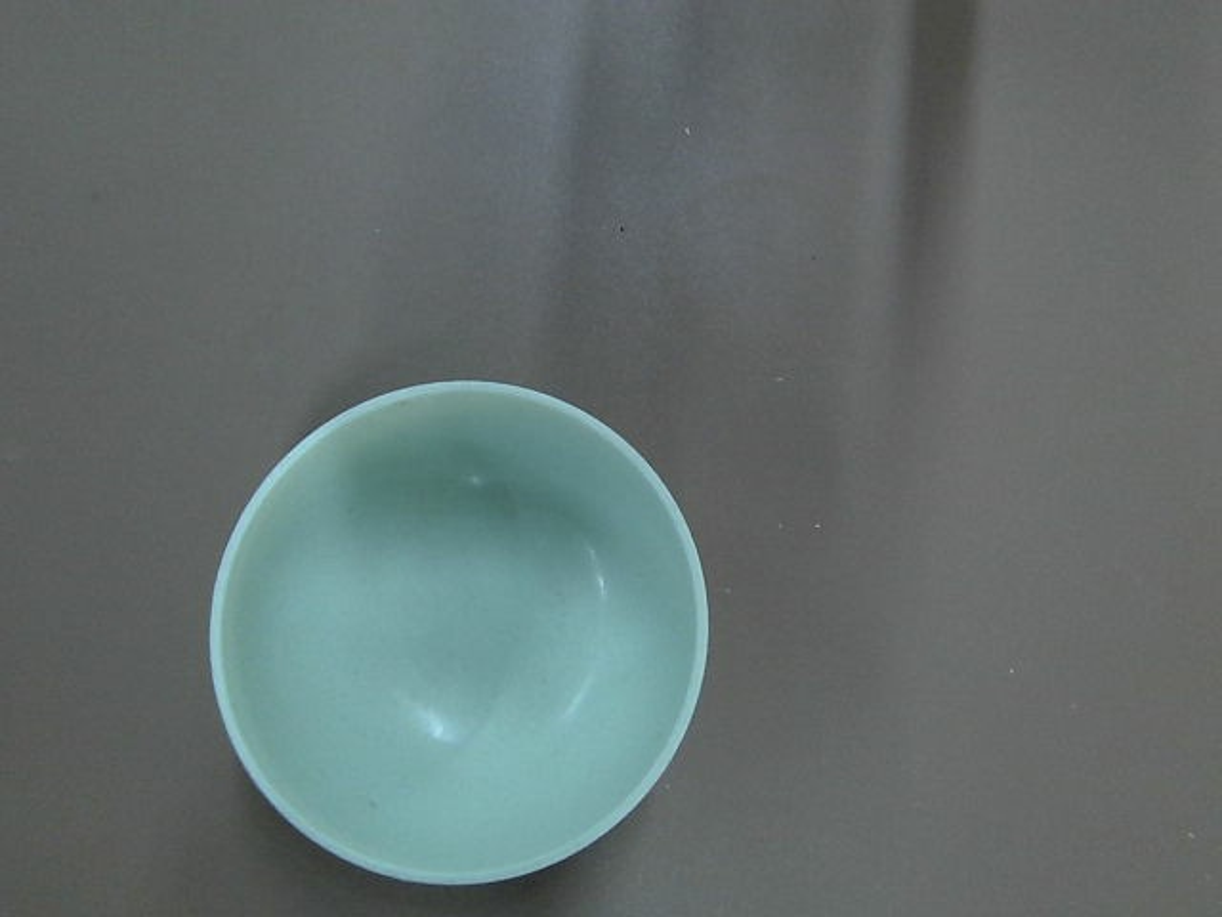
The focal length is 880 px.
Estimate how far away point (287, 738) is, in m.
0.250
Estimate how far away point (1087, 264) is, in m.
0.324
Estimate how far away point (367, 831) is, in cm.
24.4
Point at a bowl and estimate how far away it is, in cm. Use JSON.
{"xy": [461, 610], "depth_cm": 29.2}
